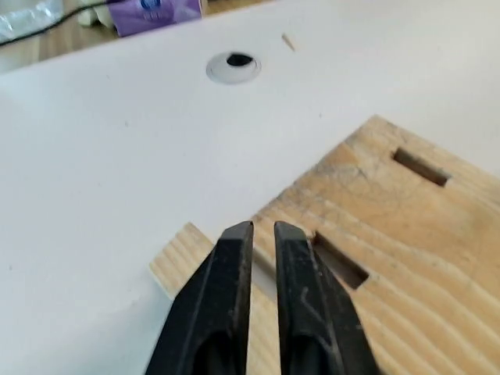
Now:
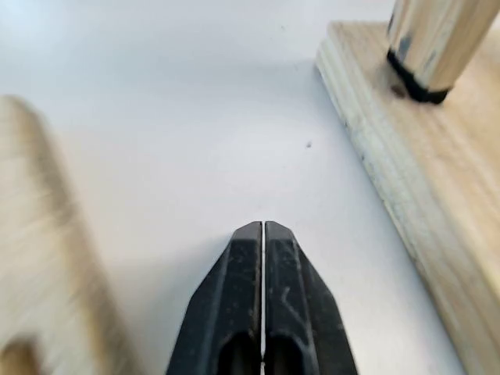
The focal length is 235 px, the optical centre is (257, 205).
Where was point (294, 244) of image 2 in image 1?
on the gripper
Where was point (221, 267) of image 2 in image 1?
on the gripper
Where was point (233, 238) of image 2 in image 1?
on the gripper
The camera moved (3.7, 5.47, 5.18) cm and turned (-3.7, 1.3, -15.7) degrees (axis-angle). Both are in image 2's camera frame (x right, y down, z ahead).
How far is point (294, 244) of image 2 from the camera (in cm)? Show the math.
Same point in image 1: it moves with the camera, so can't triangulate
Estimated depth ≈ 7.5 cm
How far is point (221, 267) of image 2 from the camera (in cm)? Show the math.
Same point in image 1: it moves with the camera, so can't triangulate
Estimated depth ≈ 6.6 cm
